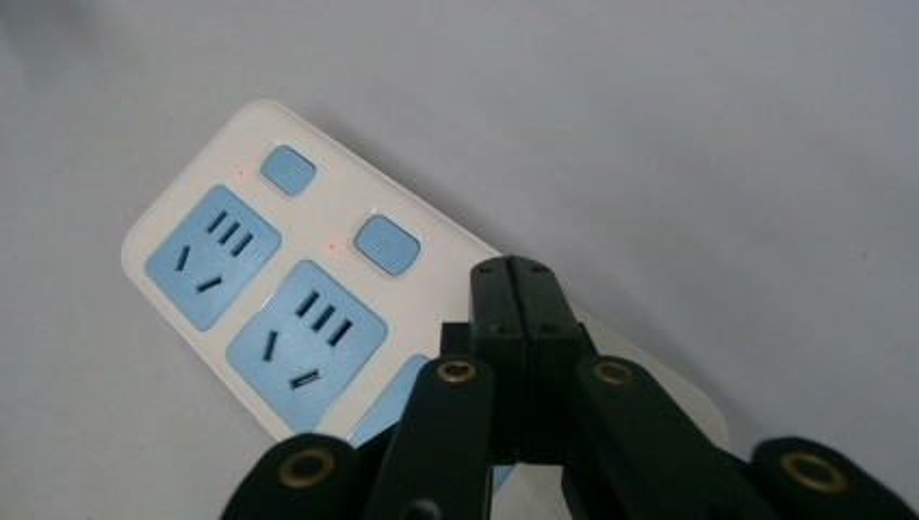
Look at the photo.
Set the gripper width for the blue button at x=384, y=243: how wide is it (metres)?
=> Just about 0.01 m.
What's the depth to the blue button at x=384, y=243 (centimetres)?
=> 12 cm.
